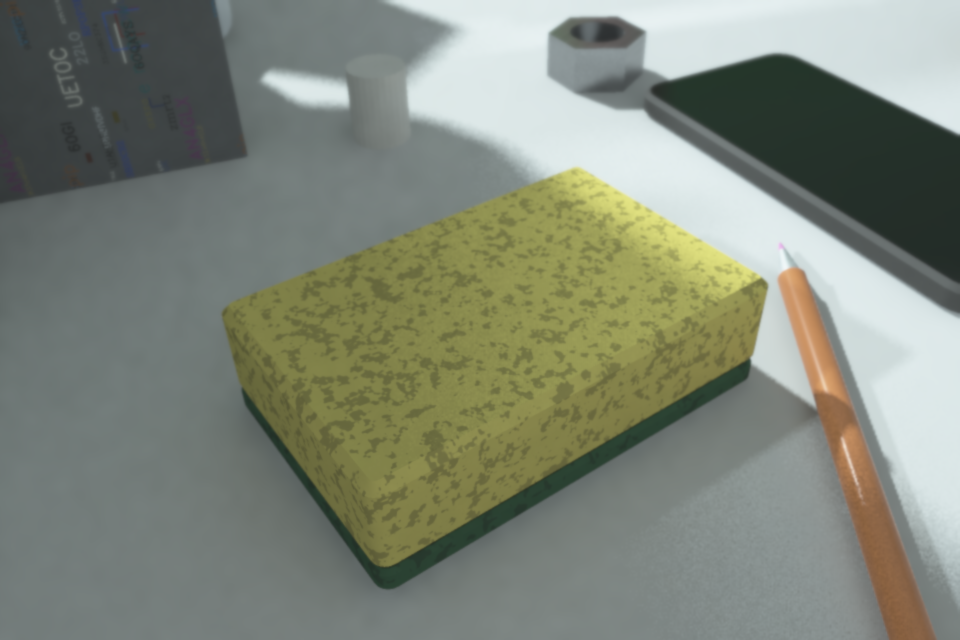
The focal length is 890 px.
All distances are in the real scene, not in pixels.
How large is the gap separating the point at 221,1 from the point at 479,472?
0.28 m

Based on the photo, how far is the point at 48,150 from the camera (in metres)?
0.28

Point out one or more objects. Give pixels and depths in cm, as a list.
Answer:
- sponge [488, 362]: 17.3 cm

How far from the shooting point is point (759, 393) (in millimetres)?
206

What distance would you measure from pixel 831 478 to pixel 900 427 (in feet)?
0.08

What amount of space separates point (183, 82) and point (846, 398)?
0.21 m

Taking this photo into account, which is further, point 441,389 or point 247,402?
point 247,402

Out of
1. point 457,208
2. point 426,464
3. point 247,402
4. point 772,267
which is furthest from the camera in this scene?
point 457,208

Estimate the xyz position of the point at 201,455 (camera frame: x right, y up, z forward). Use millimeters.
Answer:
(-61, -30, 195)

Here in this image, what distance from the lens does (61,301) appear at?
9.44 inches

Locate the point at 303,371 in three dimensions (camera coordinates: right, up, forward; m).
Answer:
(-0.034, -0.010, 0.172)

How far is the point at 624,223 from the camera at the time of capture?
210 millimetres

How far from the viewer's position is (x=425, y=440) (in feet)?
0.52

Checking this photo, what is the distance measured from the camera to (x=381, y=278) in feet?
0.64

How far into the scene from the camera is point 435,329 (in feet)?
0.59

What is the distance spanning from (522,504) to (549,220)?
0.07 meters

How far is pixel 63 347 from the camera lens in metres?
0.23

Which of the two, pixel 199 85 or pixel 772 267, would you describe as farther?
pixel 199 85
